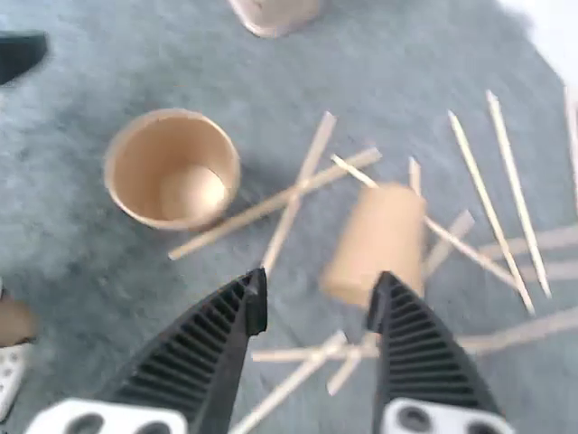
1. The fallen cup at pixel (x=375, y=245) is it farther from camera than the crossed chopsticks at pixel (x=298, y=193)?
No
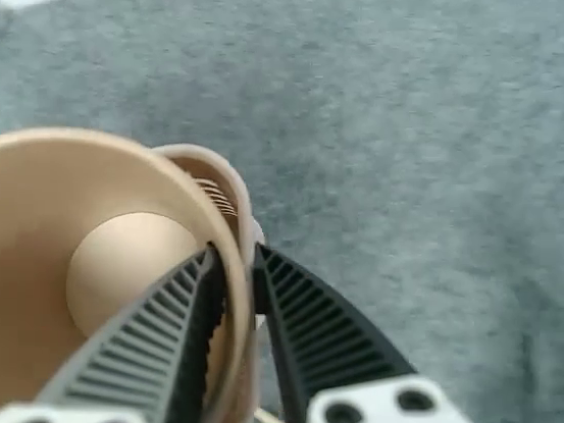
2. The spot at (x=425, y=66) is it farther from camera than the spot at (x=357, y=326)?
Yes
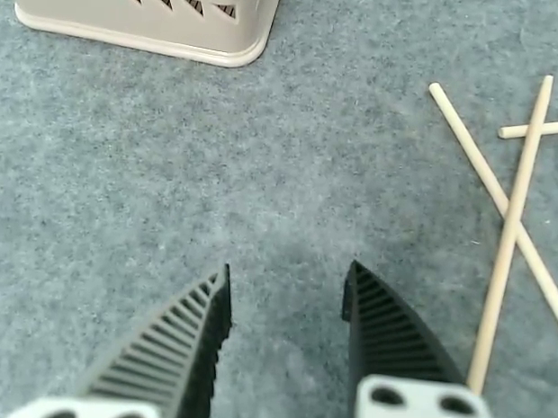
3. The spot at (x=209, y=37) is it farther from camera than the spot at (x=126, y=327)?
Yes
